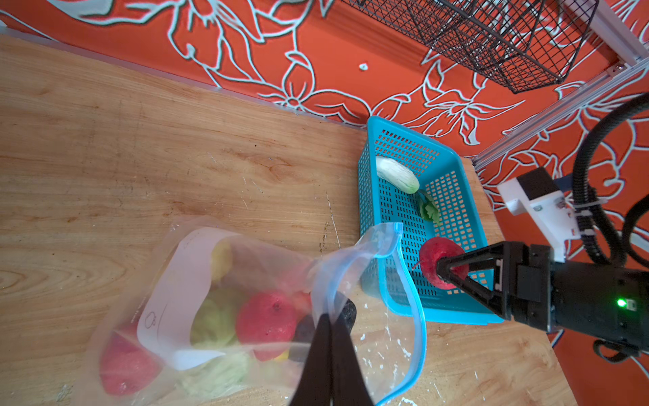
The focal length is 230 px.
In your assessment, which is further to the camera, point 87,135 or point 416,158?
point 416,158

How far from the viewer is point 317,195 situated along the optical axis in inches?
18.07

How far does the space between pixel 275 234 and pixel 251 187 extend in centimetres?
9.1

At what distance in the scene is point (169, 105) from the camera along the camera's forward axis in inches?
16.04

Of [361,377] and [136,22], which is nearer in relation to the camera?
[361,377]

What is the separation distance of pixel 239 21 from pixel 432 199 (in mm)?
528

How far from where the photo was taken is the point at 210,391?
26.6cm

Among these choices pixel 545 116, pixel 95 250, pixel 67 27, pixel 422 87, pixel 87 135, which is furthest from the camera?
pixel 545 116

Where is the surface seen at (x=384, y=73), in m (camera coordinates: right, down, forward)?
(0.122, -0.255, 0.512)

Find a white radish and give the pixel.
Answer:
(396, 173)

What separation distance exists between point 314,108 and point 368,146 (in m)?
0.213

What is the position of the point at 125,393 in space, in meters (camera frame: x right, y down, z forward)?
(-0.214, 0.194, 0.238)

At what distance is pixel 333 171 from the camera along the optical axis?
506mm

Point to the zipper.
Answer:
(415, 295)

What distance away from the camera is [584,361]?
1.837 feet

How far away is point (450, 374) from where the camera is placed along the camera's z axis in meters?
0.411

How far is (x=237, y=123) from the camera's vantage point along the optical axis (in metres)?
0.452

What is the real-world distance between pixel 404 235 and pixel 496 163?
53.2 cm

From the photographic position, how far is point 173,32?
40.0cm
